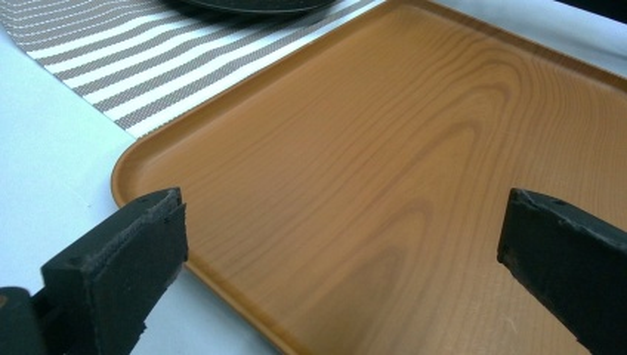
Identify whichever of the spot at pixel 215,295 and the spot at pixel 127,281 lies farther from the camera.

Ranking the spot at pixel 215,295 and the spot at pixel 127,281 by depth, the farther comes out as the spot at pixel 215,295.

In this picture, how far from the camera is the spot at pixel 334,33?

The picture puts the spot at pixel 334,33 at a depth of 289 mm.

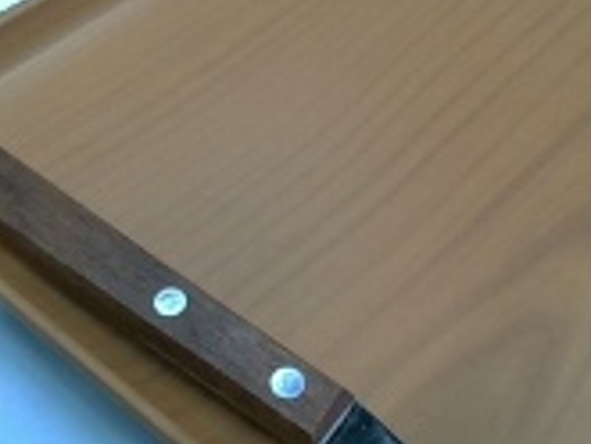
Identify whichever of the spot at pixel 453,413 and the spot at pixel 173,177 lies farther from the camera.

Ranking the spot at pixel 453,413 and the spot at pixel 173,177 by depth, the farther comes out as the spot at pixel 173,177.

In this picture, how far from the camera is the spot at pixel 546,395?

The picture puts the spot at pixel 546,395 at a depth of 157 mm.

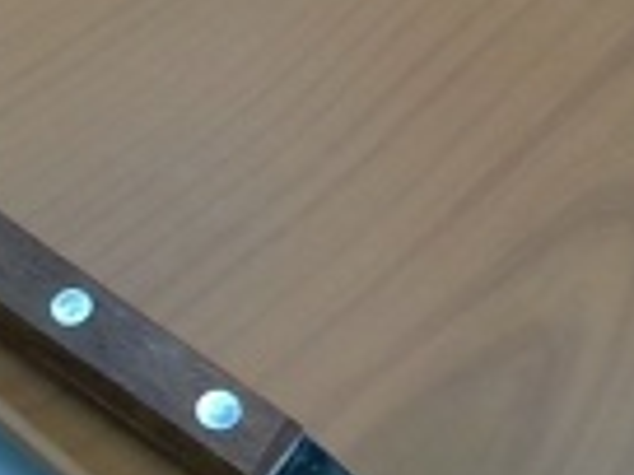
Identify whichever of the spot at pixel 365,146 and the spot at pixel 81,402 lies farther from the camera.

Ranking the spot at pixel 365,146 and the spot at pixel 81,402 by depth, the farther comes out as the spot at pixel 365,146.

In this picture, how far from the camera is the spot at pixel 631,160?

The picture puts the spot at pixel 631,160 at a depth of 204 mm.

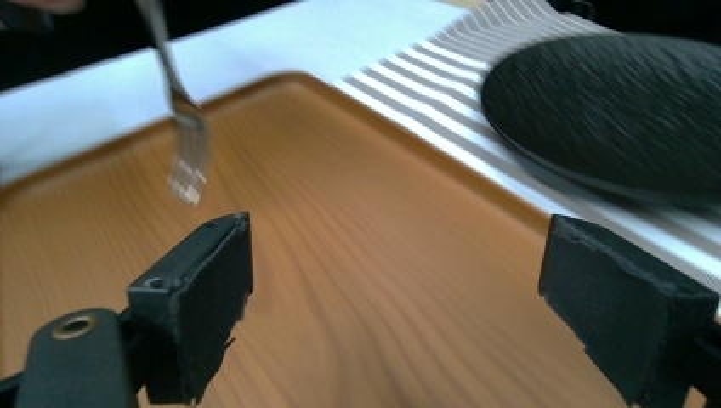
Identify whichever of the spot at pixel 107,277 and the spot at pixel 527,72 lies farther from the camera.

Ranking the spot at pixel 107,277 and the spot at pixel 527,72 by depth, the farther comes out as the spot at pixel 527,72.

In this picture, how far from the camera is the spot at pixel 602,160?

The picture puts the spot at pixel 602,160 at a depth of 227 mm.

